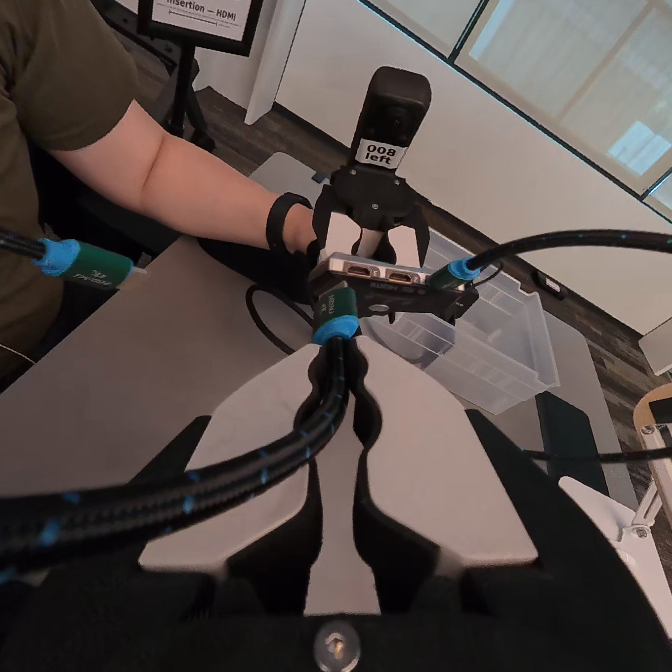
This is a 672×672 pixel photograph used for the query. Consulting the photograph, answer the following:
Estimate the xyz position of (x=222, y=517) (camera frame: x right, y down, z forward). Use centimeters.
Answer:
(-2.0, 3.3, 6.9)

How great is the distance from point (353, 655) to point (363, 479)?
3.2 cm

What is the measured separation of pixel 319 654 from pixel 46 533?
36 millimetres

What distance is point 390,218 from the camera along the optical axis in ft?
1.12

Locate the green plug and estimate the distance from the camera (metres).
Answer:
[333, 306], 0.148 metres

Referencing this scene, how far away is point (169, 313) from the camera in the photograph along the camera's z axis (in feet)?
1.42

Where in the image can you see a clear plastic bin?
(484, 357)

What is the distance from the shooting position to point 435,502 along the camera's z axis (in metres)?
0.07

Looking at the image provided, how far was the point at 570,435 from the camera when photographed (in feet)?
2.00

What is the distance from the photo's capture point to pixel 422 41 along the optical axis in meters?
2.50

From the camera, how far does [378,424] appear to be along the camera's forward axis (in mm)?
91

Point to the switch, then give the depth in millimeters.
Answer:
(374,273), 239 millimeters

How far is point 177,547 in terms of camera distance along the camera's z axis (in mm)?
64

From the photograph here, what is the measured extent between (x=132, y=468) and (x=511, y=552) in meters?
0.33

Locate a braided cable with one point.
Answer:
(320,414)

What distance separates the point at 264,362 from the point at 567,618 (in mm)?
407

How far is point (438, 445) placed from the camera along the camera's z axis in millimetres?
84

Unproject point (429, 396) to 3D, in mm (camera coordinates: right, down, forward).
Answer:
(24, 16, 100)
